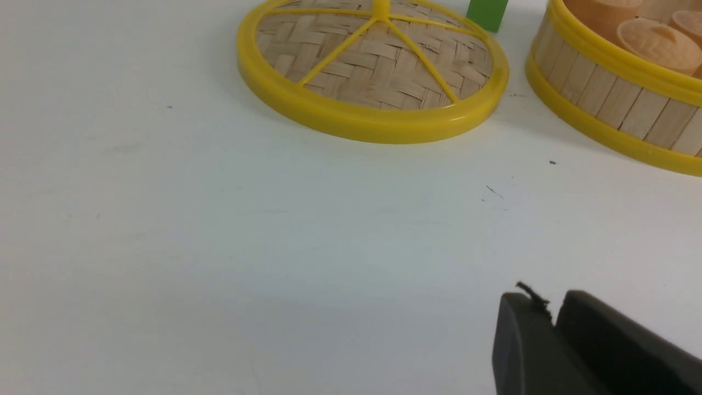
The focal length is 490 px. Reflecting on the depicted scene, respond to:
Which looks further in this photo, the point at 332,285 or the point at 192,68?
the point at 192,68

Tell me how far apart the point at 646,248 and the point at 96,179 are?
324mm

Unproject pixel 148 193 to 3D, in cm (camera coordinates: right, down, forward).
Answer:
(-11.4, -0.5, 27.7)

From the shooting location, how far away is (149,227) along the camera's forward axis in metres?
0.260

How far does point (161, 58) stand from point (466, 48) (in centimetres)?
23.9

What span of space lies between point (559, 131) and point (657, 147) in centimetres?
6.7

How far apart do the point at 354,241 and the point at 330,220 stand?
0.020 m

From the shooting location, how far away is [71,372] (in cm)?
20.1

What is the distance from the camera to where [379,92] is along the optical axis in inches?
13.68

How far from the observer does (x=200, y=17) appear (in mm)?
436

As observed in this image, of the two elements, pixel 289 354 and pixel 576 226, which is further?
pixel 576 226

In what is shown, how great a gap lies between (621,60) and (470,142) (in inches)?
4.54

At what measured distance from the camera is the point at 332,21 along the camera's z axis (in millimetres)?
388

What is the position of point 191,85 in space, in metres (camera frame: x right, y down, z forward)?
(-0.117, -0.085, 0.359)

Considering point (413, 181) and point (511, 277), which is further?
point (413, 181)

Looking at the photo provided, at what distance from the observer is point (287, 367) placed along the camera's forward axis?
0.706 ft

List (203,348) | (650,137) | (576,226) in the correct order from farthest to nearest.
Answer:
(650,137), (576,226), (203,348)

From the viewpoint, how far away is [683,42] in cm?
35.0

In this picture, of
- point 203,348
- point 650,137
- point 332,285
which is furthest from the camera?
point 650,137

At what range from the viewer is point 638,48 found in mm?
346

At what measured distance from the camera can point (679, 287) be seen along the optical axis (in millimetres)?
281

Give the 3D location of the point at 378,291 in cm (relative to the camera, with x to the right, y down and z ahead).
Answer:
(1.2, 4.4, 25.1)

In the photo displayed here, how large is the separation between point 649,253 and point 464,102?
6.05 inches
